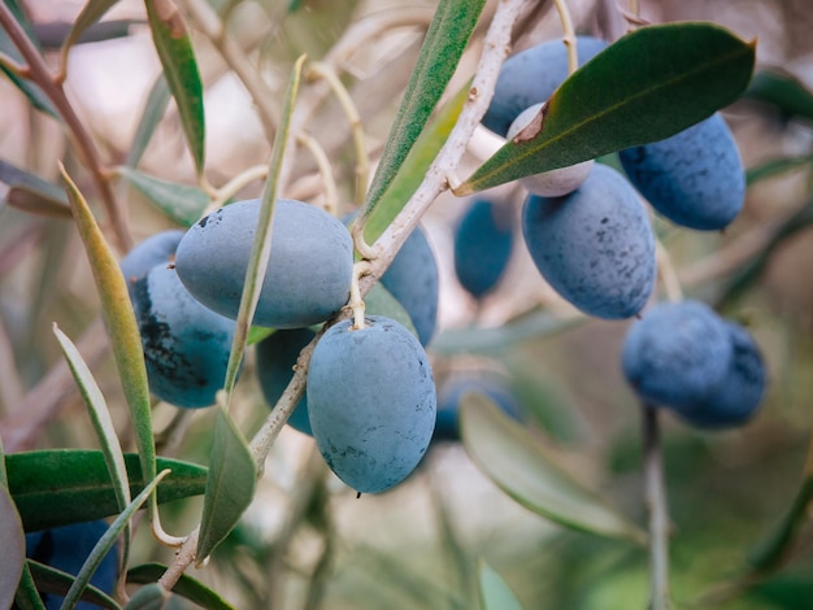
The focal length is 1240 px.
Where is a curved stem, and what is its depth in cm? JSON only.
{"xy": [353, 123], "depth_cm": 19.9}
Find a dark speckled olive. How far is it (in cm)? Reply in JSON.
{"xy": [288, 269], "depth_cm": 14.3}
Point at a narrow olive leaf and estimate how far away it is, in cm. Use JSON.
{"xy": [117, 323], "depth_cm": 14.9}
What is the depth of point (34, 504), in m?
0.163
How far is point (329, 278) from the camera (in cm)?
14.5
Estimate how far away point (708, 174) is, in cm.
19.1
